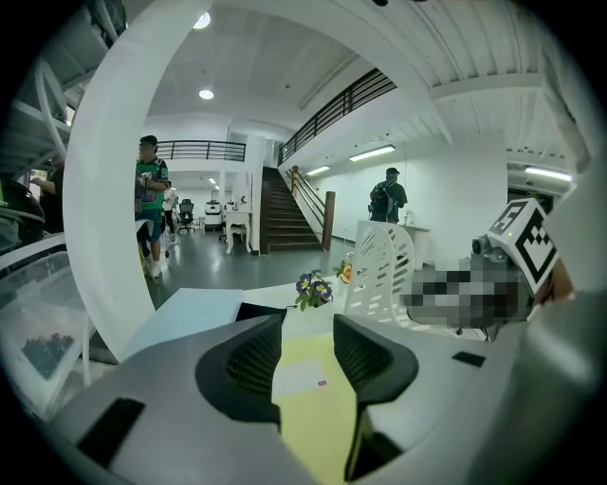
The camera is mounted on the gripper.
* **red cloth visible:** N
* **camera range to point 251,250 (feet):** 8.2
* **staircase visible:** Y
